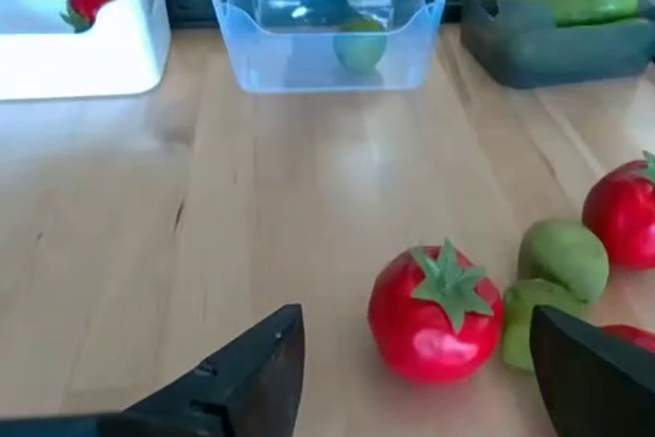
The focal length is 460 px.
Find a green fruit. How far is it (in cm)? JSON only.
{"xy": [564, 258], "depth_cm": 26.6}
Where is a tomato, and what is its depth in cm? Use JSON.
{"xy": [645, 213], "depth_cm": 27.1}
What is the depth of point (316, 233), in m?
0.316
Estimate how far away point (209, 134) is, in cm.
37.9
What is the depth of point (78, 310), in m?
0.267
